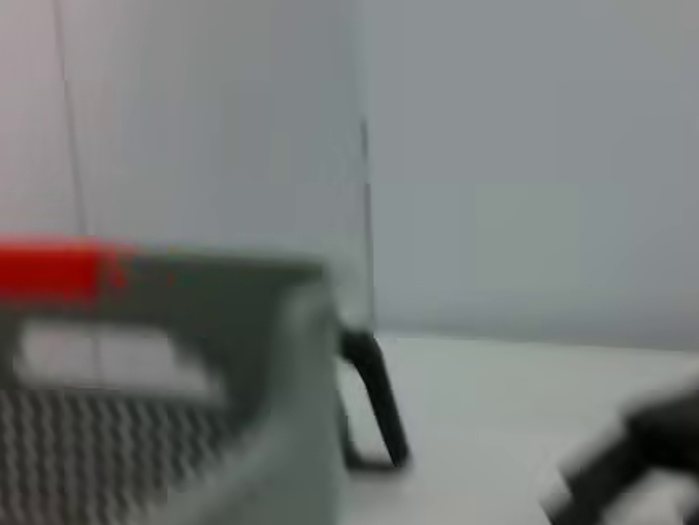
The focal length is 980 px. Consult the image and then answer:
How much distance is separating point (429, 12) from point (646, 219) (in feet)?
0.866

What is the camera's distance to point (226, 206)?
727mm

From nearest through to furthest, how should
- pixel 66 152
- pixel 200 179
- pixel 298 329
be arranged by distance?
pixel 298 329, pixel 66 152, pixel 200 179

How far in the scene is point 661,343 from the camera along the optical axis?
869 mm

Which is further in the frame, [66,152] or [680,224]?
[680,224]

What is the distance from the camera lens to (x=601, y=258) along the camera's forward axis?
870 millimetres

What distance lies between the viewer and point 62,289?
415 mm

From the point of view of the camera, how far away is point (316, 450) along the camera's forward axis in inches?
12.60

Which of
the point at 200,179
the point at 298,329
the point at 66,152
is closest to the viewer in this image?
the point at 298,329

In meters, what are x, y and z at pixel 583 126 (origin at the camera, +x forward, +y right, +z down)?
(0.850, 0.203, -0.118)

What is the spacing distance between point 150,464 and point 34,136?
0.737ft

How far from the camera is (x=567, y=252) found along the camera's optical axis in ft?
2.881

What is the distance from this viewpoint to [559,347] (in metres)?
0.848

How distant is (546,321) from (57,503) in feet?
1.838

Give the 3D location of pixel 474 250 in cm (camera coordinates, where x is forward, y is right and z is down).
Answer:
(90.7, 11.6, -1.1)

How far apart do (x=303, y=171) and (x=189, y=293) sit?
1.502ft

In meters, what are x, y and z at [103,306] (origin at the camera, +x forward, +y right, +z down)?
(0.409, -0.102, 0.018)

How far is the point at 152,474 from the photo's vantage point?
415 millimetres

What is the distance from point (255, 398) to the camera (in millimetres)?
384

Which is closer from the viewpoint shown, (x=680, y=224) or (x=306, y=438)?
(x=306, y=438)

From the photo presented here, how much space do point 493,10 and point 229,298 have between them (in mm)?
557

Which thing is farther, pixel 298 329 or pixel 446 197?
pixel 446 197

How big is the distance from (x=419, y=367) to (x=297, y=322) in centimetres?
54.0
